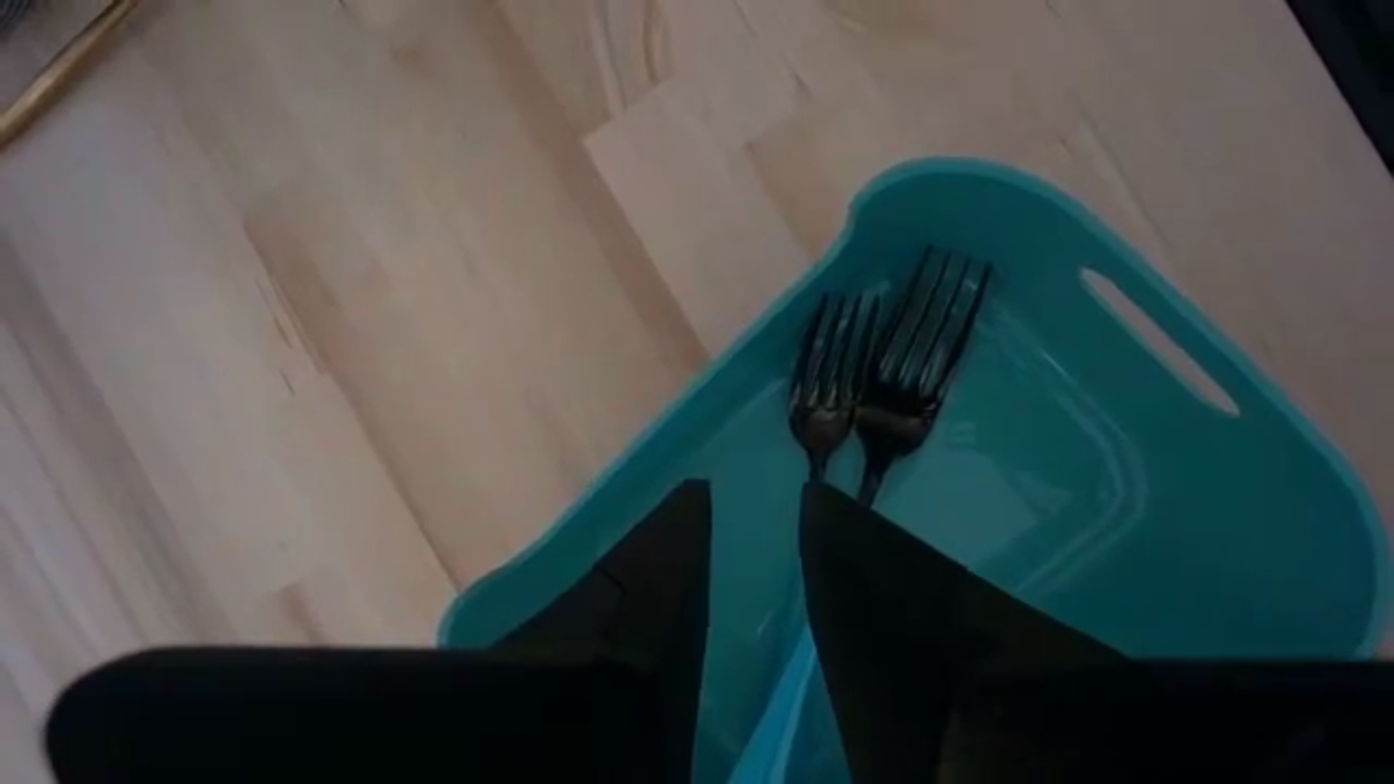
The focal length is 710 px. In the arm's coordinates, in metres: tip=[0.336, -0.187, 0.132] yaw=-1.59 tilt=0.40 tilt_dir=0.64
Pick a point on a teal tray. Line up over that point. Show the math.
Teal tray: at (1159, 508)
Spot straight below the gripper: (831, 444)
Gap right in the image ≈ 0.100 m
Gap up in the image ≈ -0.019 m
Image right, in the arm's axes = (cos(yaw), sin(yaw)) = (cos(-1.59), sin(-1.59)) = (-0.019, -1.000)
Image up, in the arm's axes = (-sin(yaw), cos(yaw)) = (1.000, -0.019)
Move = gap right × image right + gap up × image up = 0.100 × (-0.019, -1.000) + (-0.019) × (1.000, -0.019) = (-0.021, -0.100) m
Target = tip + move = (0.336, -0.187) + (-0.021, -0.100) = (0.315, -0.287) m
Distance to move = √((-0.021)² + (-0.100)²) = 0.102 m
Lined up to begin with (within 0.02 m)? 0.102 ≥ 0.02, so no
